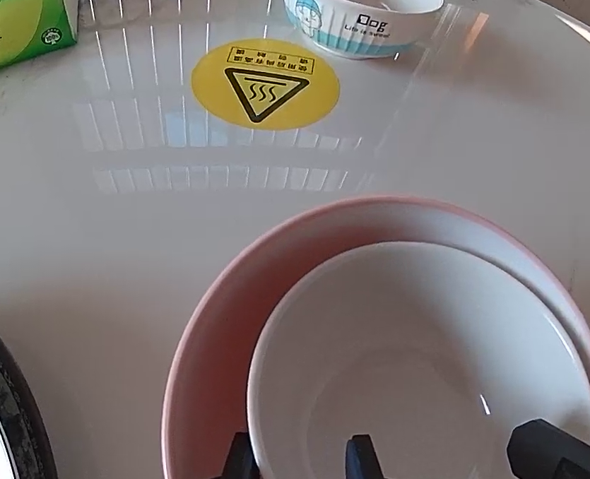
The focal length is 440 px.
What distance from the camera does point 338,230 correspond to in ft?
0.446

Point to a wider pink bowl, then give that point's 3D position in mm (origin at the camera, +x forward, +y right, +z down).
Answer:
(210, 393), at (109, -23, 41)

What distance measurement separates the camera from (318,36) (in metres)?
0.275

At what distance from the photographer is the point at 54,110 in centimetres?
24.6

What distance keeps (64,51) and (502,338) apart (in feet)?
1.110

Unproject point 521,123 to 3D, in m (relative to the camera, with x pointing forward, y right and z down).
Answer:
(0.310, 0.180, -0.102)

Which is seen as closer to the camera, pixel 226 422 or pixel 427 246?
pixel 226 422

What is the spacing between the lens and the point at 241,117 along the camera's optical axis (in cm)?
25.9

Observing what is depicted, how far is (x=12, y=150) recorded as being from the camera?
8.95 inches

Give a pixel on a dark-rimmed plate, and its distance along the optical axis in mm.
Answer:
[19,407], 132 mm

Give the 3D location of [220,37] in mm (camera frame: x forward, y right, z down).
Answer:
(298, -54, -154)

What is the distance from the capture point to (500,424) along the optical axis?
0.140 metres

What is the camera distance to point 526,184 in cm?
27.5

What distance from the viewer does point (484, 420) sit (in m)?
0.144

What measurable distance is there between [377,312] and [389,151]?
0.480 feet

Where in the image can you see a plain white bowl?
[422, 379]

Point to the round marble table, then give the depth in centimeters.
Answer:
[26,210], 20.9 centimeters

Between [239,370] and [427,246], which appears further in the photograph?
[427,246]

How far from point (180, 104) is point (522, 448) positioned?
25.3cm

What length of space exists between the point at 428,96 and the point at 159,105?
0.613 ft

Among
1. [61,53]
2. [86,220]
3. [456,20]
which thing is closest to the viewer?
[86,220]
